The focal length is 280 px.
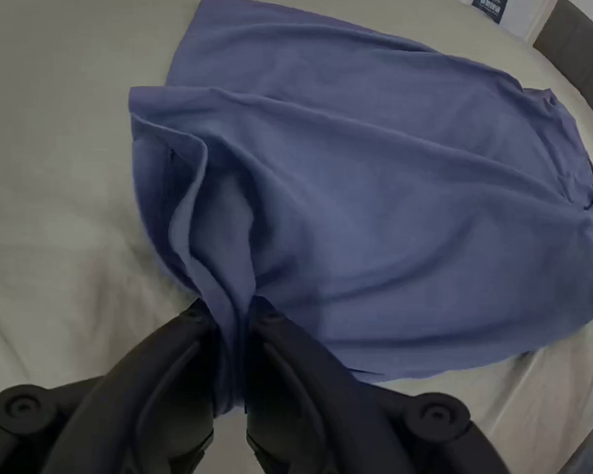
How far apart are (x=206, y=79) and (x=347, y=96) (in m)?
0.107

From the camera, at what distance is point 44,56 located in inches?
5.32

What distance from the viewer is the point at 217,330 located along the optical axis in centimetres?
9.0

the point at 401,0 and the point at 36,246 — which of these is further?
the point at 401,0

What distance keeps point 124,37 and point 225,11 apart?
0.098 meters

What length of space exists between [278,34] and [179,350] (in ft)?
0.781

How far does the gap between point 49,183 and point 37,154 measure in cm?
2.7

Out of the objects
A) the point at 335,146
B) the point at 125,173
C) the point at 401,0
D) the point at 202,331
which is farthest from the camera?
the point at 401,0

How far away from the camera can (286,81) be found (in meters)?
0.181

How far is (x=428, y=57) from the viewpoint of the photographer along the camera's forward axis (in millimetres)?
241

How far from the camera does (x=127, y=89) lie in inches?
5.65

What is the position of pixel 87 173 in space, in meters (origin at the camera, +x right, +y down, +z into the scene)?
(-0.113, -0.031, 0.119)

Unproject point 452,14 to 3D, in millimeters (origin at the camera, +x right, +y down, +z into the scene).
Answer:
(406, -478, 454)

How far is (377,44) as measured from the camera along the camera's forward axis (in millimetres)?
228

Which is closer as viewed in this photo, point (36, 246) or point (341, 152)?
point (36, 246)

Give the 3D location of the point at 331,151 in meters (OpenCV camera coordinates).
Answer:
(0.023, -0.053, 0.170)

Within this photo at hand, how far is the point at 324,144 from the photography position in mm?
169

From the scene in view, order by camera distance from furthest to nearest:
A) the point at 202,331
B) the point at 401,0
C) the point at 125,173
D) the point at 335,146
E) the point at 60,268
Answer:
the point at 401,0 → the point at 335,146 → the point at 125,173 → the point at 60,268 → the point at 202,331

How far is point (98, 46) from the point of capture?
153 mm

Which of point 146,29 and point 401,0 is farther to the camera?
point 401,0

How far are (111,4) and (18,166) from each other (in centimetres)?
23.2

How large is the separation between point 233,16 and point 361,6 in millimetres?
225

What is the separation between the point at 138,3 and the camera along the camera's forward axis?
0.621ft
